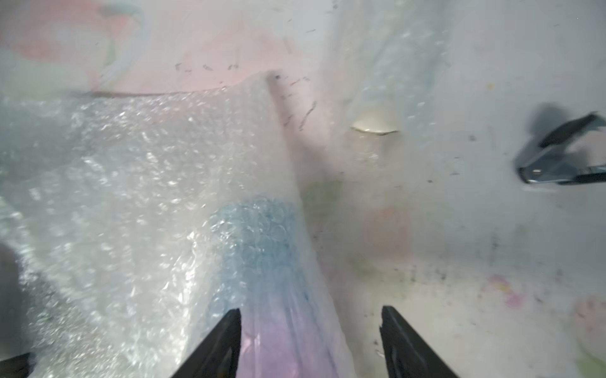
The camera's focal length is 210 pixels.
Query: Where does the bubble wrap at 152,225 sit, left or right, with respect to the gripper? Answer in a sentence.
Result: In the photo, the bubble wrap at 152,225 is found to the left of the gripper.
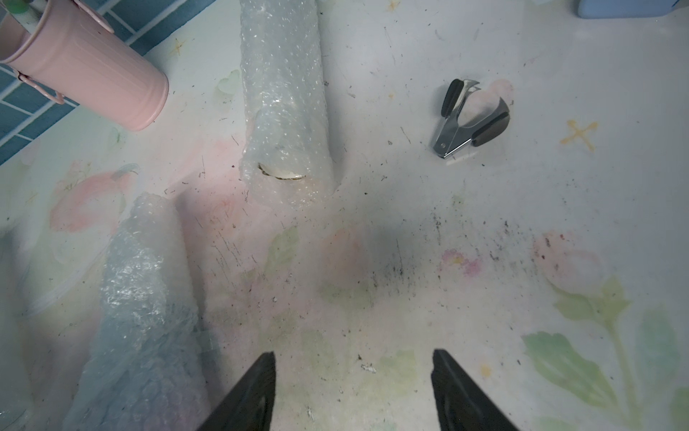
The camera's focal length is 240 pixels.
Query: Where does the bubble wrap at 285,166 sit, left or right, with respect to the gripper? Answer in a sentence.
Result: In the photo, the bubble wrap at 285,166 is found to the left of the gripper.
